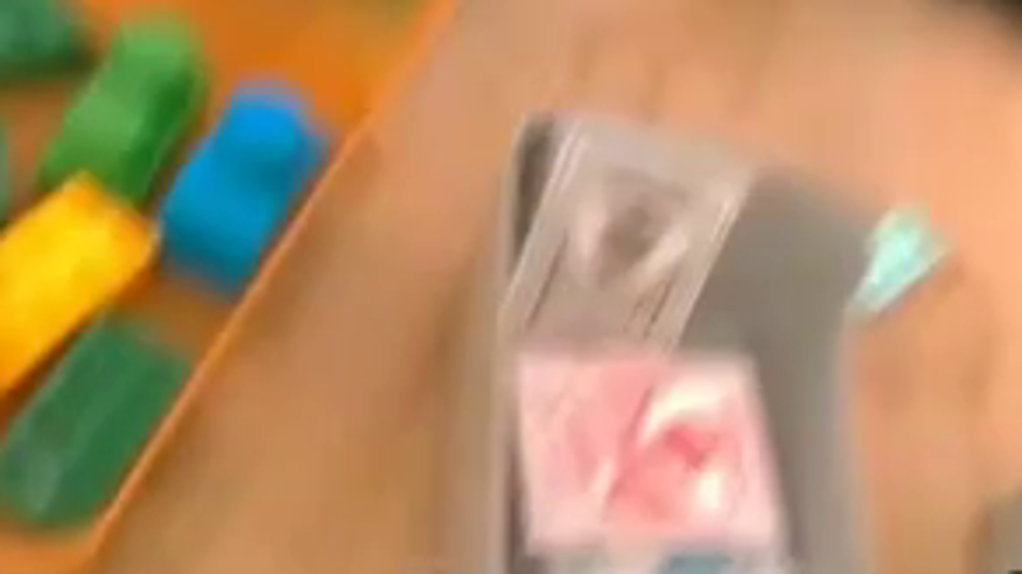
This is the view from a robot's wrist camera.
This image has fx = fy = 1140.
The overall length of the green brick @ 57,460 works out to 6.5 cm.
Side to side, the width of the green brick @ 57,460 is about 3.3 cm.
The camera sees the green brick @ 57,460 at a depth of 30.8 cm.
